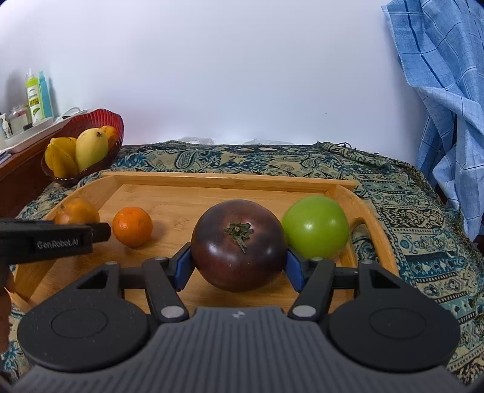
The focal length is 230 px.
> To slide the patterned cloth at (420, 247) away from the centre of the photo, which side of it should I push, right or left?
left
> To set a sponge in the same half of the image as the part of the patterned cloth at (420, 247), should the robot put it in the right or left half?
right
